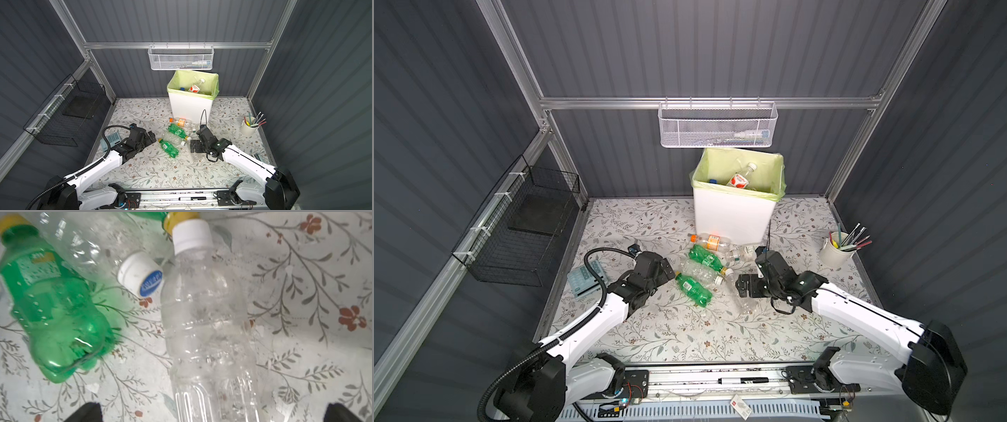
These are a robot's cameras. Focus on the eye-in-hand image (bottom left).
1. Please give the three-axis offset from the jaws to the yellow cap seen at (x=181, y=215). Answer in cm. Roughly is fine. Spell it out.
left: two centimetres, up: five centimetres, forward: thirteen centimetres
